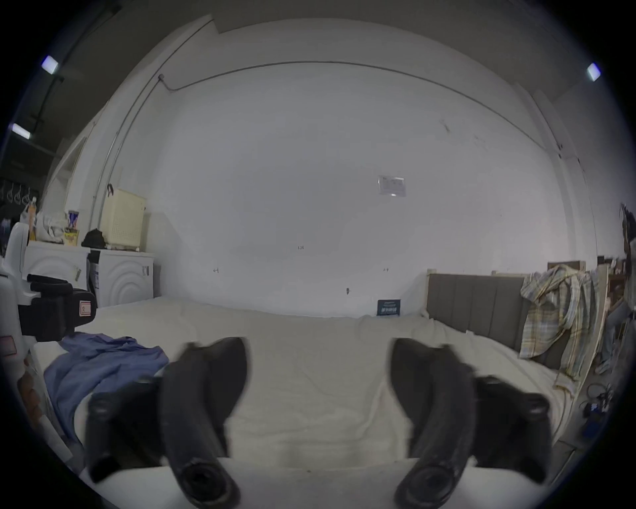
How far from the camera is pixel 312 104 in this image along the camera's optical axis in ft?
4.57

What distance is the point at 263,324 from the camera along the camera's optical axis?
93.1cm

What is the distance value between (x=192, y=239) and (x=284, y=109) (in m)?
1.41

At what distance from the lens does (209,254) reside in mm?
1309

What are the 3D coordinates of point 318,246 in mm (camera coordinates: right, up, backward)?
(5, 55, -1299)

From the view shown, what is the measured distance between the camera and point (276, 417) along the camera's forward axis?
0.30 metres

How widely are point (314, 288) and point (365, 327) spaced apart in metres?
0.45

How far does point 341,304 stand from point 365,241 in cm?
47.3

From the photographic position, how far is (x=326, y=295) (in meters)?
1.27

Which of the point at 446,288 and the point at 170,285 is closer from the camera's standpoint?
the point at 446,288

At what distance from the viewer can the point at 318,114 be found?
1.38 m

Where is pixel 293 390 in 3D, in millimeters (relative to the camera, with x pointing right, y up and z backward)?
(-62, -356, -410)

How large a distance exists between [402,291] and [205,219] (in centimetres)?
162.6

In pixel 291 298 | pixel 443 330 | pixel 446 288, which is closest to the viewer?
pixel 443 330

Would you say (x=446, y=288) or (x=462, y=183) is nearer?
(x=446, y=288)

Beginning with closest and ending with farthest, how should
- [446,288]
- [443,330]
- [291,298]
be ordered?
1. [443,330]
2. [446,288]
3. [291,298]

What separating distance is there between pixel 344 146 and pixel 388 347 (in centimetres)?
142.6

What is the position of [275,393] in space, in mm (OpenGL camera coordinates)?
(-108, -354, -387)

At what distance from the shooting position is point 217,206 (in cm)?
133.7

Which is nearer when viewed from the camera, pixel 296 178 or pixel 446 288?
pixel 446 288

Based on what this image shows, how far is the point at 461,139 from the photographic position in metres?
1.36

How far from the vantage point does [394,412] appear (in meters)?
0.31

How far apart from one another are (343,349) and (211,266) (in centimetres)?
114.7
